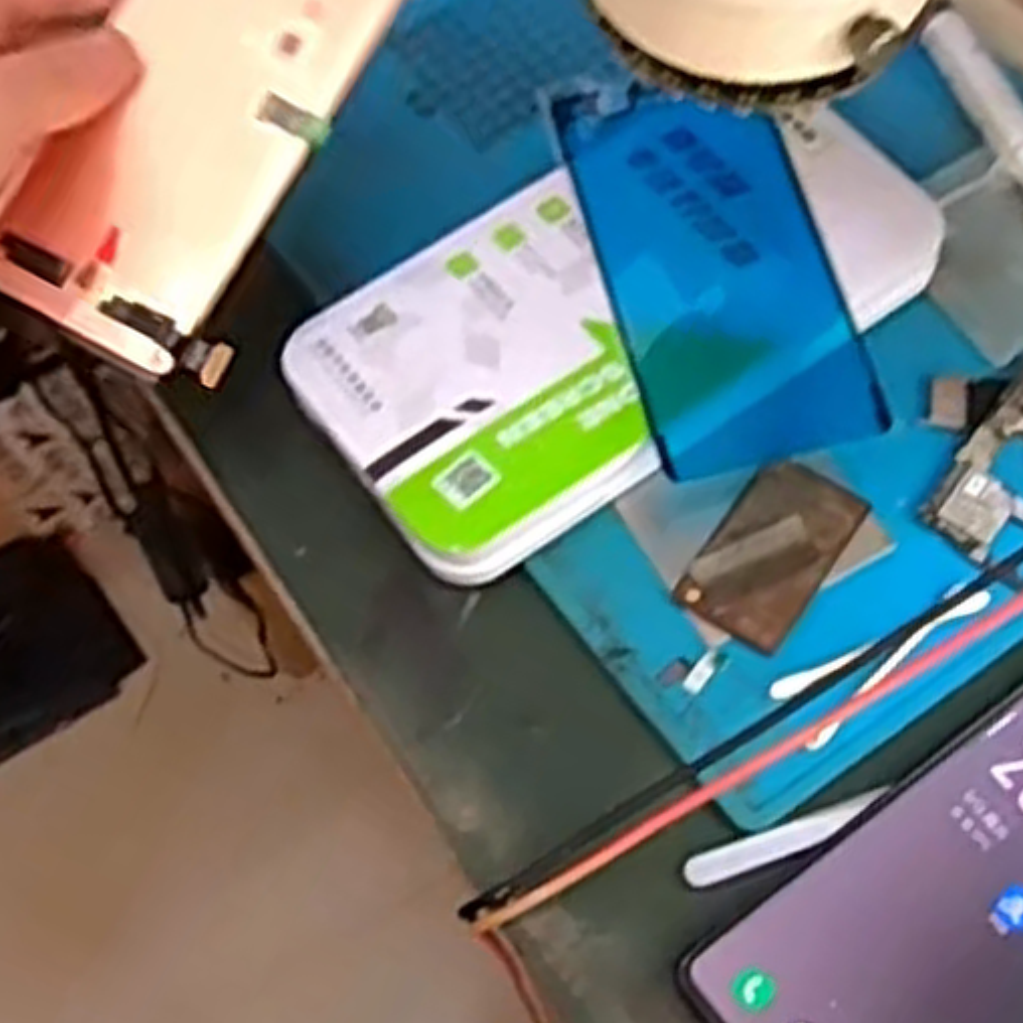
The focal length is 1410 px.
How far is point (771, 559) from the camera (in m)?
0.431
